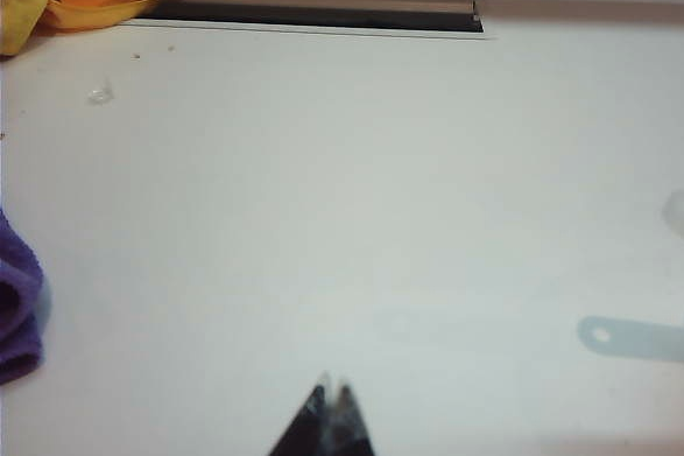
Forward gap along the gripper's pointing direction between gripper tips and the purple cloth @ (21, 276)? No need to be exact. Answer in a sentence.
For the fingertips to be even with the purple cloth @ (21, 276), the arm must advance 5 in.

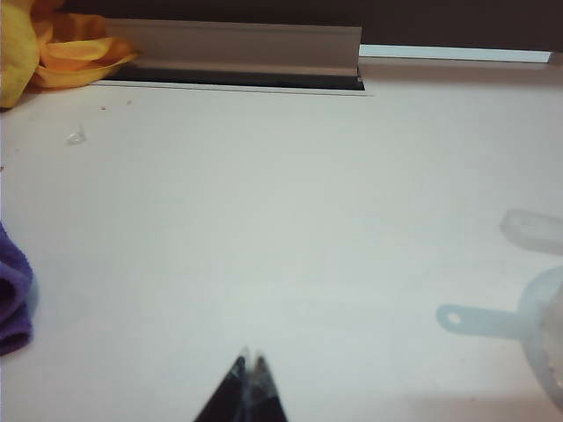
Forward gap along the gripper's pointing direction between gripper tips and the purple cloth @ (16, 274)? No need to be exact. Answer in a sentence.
For the fingertips to be even with the purple cloth @ (16, 274), the arm must advance 5 in.

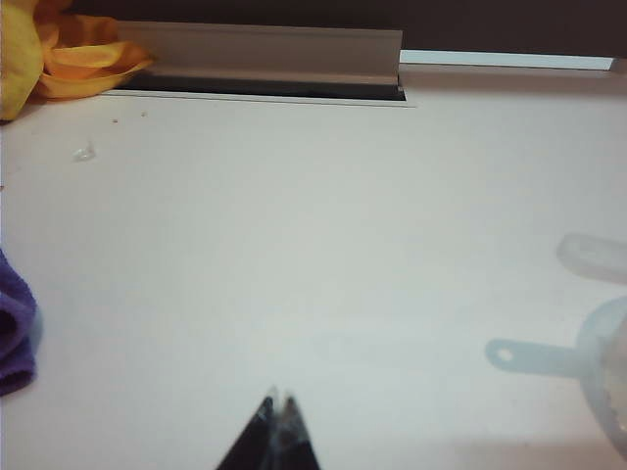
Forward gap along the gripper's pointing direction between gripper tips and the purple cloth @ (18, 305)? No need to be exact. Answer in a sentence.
For the fingertips to be even with the purple cloth @ (18, 305), the arm must advance 5 in.

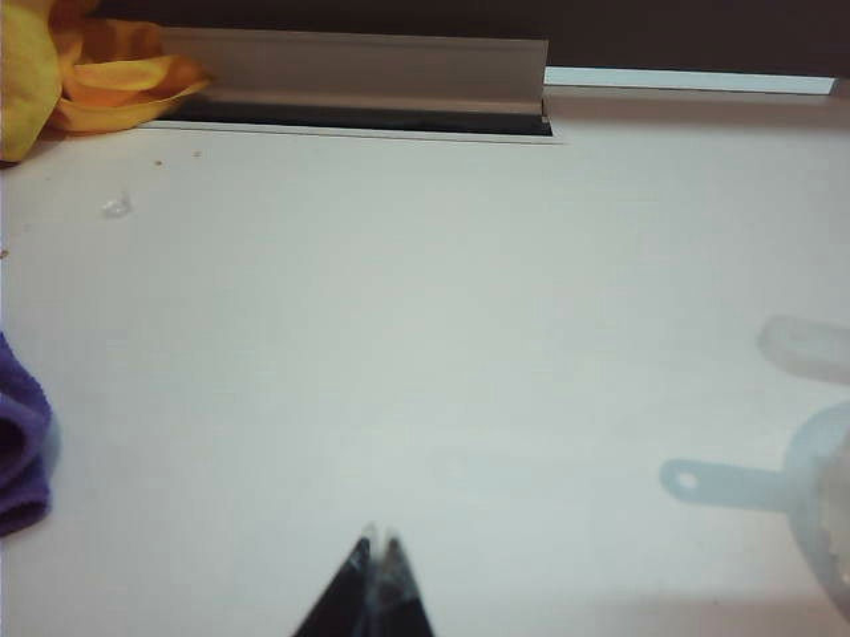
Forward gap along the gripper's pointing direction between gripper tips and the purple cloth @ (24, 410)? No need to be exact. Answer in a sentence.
For the fingertips to be even with the purple cloth @ (24, 410), the arm must advance 5 in.

